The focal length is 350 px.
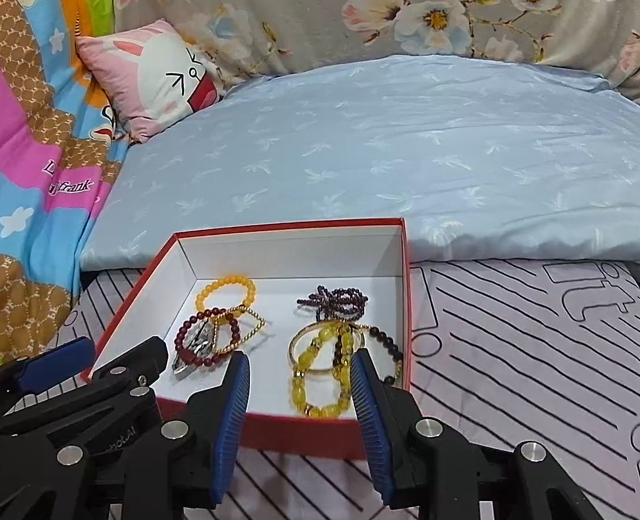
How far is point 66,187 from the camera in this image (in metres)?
0.496

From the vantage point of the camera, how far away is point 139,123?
29.70 inches

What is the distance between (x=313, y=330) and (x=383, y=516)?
0.536 feet

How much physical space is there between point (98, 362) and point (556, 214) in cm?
45.0

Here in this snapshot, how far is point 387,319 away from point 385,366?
0.157 feet

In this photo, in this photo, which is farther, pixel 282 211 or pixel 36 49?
pixel 36 49

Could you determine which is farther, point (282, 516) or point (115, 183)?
point (115, 183)

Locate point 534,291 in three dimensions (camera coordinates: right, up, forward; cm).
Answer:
(19.7, -2.7, 28.4)

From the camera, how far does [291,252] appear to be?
1.098 ft

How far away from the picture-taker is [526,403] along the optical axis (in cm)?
20.8

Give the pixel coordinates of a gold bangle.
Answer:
[291, 351]

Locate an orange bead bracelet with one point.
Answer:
(226, 291)

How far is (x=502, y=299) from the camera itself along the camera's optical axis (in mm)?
286

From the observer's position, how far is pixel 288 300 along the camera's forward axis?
0.331 metres

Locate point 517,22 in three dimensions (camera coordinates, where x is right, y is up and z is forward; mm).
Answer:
(567, 674, 724)

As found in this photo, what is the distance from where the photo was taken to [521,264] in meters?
0.313

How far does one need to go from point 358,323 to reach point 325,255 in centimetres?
7.2

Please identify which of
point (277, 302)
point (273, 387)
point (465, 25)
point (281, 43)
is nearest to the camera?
point (273, 387)

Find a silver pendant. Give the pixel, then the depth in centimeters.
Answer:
(196, 345), 28.8 centimeters

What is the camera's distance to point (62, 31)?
519 millimetres
